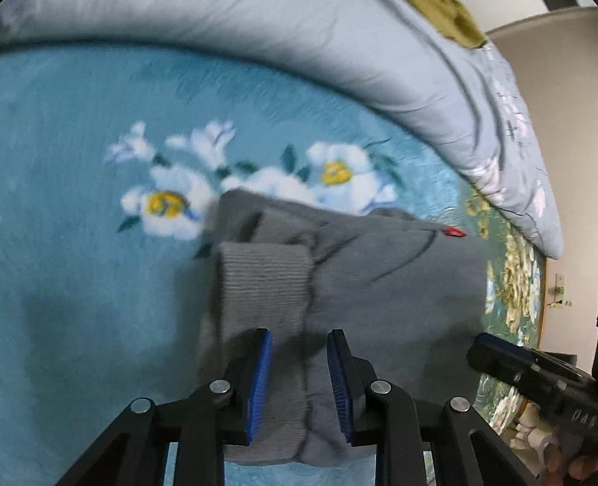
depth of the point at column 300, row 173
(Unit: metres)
about 0.204m
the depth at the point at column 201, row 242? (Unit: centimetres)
about 16.6cm
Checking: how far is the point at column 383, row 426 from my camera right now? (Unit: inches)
about 2.3in
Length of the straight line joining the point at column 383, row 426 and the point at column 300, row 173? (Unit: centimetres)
about 18.2cm
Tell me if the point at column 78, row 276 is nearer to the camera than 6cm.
nope
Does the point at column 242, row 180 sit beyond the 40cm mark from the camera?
nope
